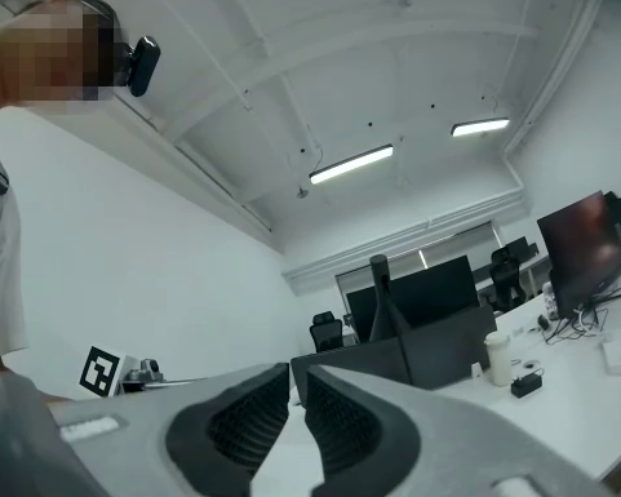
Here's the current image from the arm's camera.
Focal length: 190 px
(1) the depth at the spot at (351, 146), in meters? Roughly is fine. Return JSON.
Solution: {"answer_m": 3.08}
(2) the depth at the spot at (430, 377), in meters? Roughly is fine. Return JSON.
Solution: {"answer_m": 0.59}
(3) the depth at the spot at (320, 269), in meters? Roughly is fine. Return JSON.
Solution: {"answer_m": 3.63}
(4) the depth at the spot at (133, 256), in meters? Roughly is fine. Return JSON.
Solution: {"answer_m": 1.00}
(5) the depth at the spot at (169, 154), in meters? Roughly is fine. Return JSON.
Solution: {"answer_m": 1.90}
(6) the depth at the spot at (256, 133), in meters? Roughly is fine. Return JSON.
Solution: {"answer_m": 2.46}
